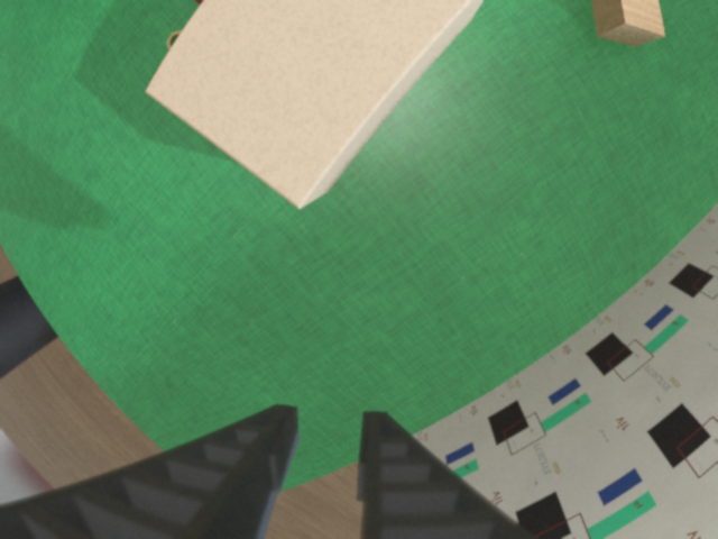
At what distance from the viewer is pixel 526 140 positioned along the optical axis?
0.129 metres

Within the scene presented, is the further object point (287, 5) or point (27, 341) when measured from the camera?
point (27, 341)

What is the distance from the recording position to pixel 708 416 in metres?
0.192

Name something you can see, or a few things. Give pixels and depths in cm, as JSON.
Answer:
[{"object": "box", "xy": [301, 79], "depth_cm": 8.4}, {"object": "block", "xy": [628, 20], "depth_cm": 8.5}]

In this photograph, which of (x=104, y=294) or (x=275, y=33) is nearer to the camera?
(x=275, y=33)

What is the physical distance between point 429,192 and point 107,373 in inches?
9.20

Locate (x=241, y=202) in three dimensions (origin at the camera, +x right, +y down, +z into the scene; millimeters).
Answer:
(-52, -30, 147)

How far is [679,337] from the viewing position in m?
0.284

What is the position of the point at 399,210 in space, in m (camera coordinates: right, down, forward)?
(0.017, -0.024, 0.143)

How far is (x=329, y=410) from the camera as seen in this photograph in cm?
18.0

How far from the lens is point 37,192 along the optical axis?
15.4cm

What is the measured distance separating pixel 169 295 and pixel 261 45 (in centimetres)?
13.5

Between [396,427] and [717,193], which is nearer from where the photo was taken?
[396,427]

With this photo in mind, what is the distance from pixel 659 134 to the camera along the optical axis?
11.8 centimetres

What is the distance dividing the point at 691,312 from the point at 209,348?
1.634ft

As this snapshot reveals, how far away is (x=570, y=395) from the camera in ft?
1.177

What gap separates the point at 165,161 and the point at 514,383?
48.9cm

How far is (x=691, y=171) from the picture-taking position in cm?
12.0
